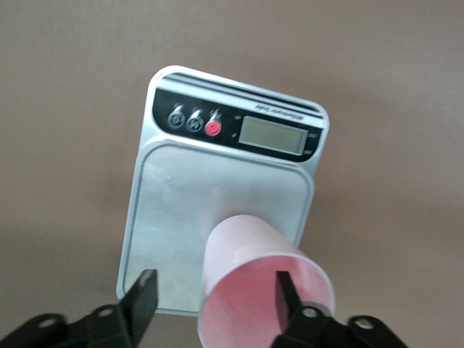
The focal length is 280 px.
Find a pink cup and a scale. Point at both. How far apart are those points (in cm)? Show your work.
Pink cup: pixel (245, 253), depth ≈ 15.1 cm
Scale: pixel (229, 148), depth ≈ 22.4 cm
Offset across the image ≈ 6.5 cm
Depth offset = 22.4 - 15.1 = 7.3 cm
Total distance = √(offset across the image² + depth offset²) = √(6.5² + 7.3²) = 9.8 cm
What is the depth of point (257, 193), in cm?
22.4
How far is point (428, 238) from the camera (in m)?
0.30
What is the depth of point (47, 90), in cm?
21.6
